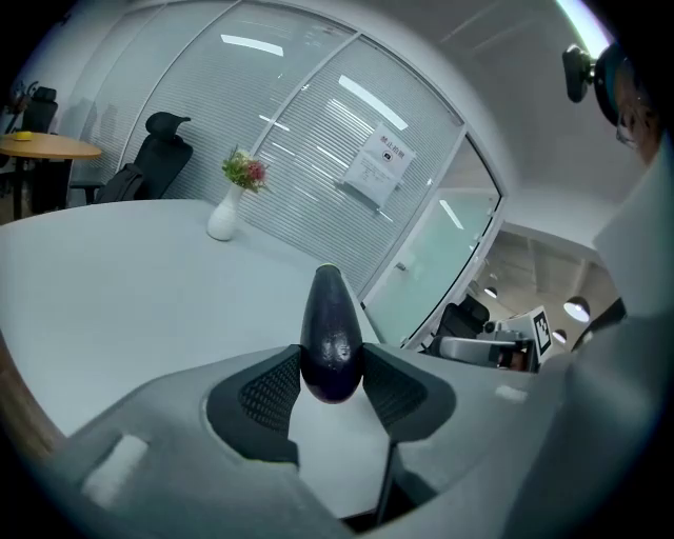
Distance from camera: which is greater, the spot at (245,293) or the spot at (308,285)? Answer: The spot at (308,285).
Please determine how far apart the spot at (224,204) and the spot at (245,293) are. Answer: 0.334 meters.
In terms of distance to the camera, which is greater: the spot at (190,315) or the spot at (233,218)? Answer: The spot at (233,218).
The spot at (249,164) — depth? Answer: 0.420 meters.
camera to the spot at (302,235) distance pls Answer: 0.995 meters.
Find the distance between the spot at (224,204) and the camera. Answer: 0.459 meters.
distance from the spot at (302,235) to the spot at (308,285)? Answer: 0.496 meters.
